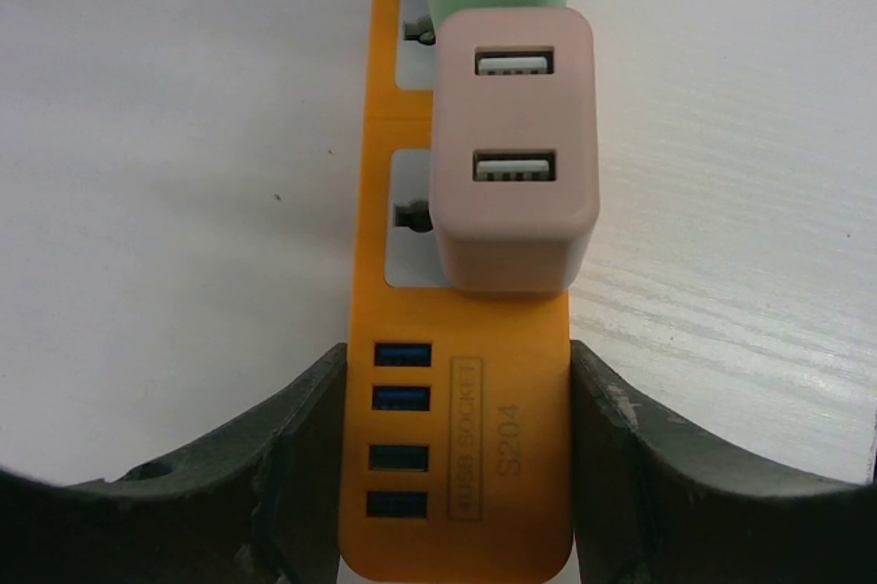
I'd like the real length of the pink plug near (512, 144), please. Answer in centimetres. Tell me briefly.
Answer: Probably 4.8 cm.
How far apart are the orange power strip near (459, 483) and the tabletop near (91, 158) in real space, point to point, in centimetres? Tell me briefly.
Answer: roughly 15.3 cm
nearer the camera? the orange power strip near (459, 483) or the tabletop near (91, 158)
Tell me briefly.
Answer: The orange power strip is closer.
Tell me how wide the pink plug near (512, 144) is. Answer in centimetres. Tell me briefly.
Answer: Just about 2.5 cm.
